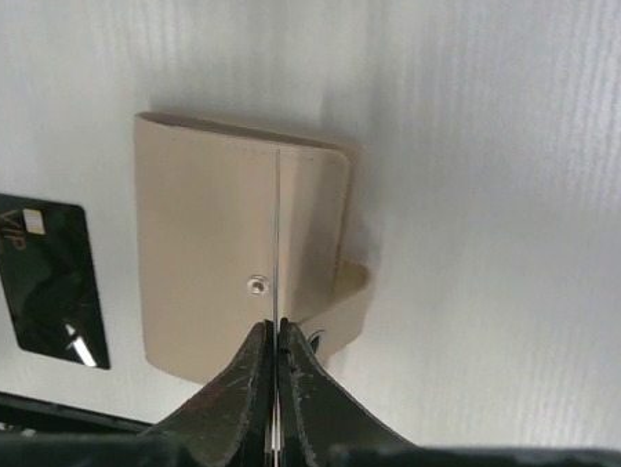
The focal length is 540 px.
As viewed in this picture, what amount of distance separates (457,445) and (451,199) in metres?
0.107

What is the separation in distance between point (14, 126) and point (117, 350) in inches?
4.19

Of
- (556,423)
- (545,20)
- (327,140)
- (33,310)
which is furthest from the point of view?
(33,310)

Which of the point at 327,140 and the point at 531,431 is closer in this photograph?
the point at 327,140

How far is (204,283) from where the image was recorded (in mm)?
197

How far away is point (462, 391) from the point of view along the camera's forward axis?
0.677 feet

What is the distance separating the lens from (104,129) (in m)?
0.199

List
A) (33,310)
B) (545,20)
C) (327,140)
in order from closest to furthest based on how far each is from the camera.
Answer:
(545,20) < (327,140) < (33,310)

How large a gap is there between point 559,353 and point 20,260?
225mm

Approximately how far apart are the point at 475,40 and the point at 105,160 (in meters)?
0.136

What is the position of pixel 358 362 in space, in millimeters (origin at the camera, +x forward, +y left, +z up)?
(213, -19, -51)

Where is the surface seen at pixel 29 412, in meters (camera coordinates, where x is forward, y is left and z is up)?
(0.284, 0.154, -0.098)

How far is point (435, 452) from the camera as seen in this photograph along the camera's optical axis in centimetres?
3.3

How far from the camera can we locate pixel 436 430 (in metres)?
0.217

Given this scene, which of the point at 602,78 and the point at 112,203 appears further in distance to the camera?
the point at 112,203

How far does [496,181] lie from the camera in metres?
0.171

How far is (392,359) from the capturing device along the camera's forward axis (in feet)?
0.684

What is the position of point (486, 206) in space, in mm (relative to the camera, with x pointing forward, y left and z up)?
(175, -56, 8)

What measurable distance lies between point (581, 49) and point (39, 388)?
28.1 centimetres

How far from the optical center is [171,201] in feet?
0.614

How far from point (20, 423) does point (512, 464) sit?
325mm

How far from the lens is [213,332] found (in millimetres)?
205

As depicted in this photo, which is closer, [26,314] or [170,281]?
[170,281]
